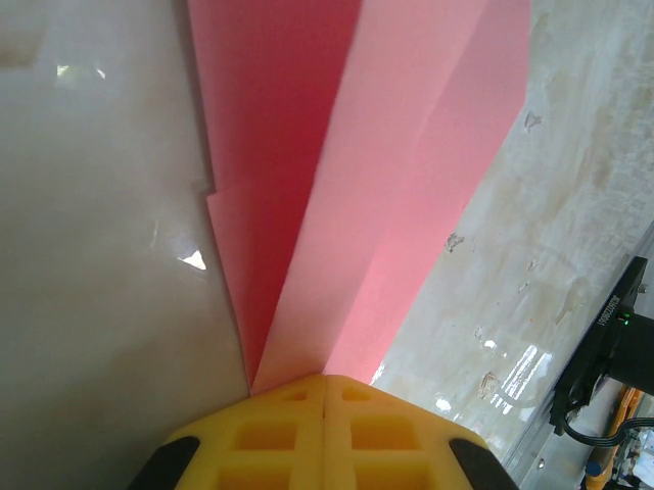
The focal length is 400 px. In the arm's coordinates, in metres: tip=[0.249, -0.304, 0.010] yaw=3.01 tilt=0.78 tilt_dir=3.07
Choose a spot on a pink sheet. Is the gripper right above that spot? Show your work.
Pink sheet: pixel (360, 117)
Spot straight below the gripper: (322, 394)
Gap right in the picture ≈ 0.010 m
Gap up in the picture ≈ 0.061 m
Picture right, in the arm's axes = (cos(yaw), sin(yaw)) = (cos(3.01), sin(3.01)) = (-0.991, 0.131)
Picture up, in the arm's axes = (-sin(yaw), cos(yaw)) = (-0.131, -0.991)
Move = gap right × picture right + gap up × picture up = 0.010 × (-0.991, 0.131) + 0.061 × (-0.131, -0.991) = (-0.018, -0.059) m
New position = tip + move = (0.249, -0.304) + (-0.018, -0.059) = (0.231, -0.363) m
Length of the move = √((-0.018)² + (-0.059)²) = 0.062 m
Lined up (within 0.02 m)? 0.062 ≥ 0.02, so no
